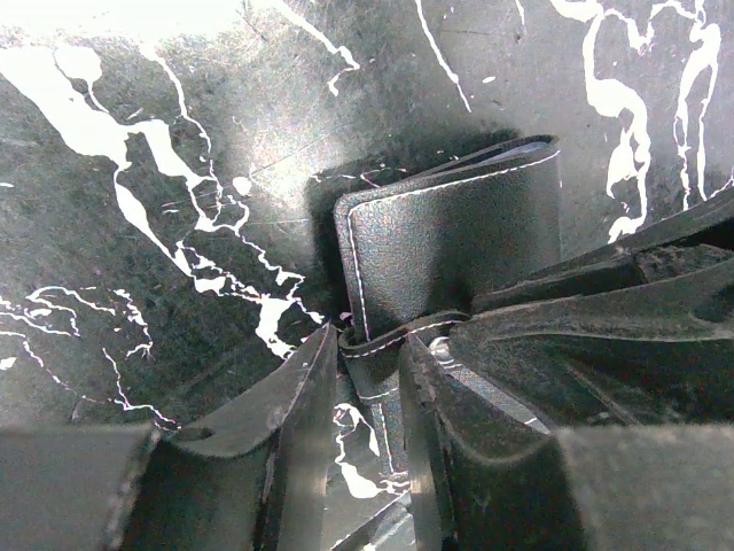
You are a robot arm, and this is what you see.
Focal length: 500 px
Which one's further back, the spot at pixel <492, 158> or the spot at pixel <680, 235>?
the spot at pixel <492, 158>
Is the spot at pixel <501, 87> or is the spot at pixel <696, 189> the farther one from the camera?
the spot at pixel <696, 189>
Please tell me the depth of the spot at pixel <17, 169> as seen from the camera. Answer in cm.
10.8 centimetres
